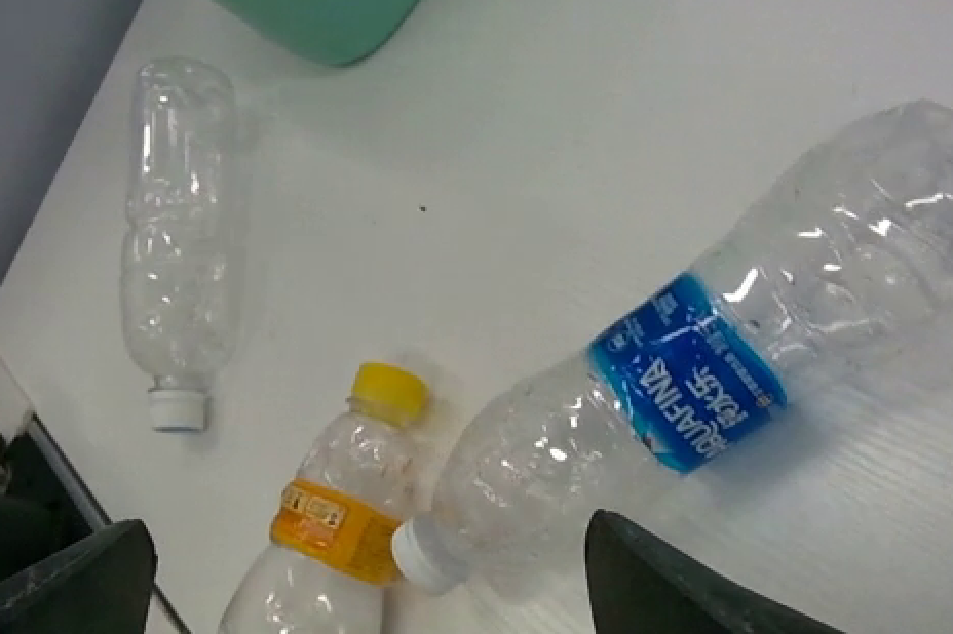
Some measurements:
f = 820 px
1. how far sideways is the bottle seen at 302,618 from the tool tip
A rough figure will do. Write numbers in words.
Thirty-three millimetres to the left.
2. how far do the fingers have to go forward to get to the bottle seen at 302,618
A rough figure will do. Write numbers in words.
Seventy-five millimetres.
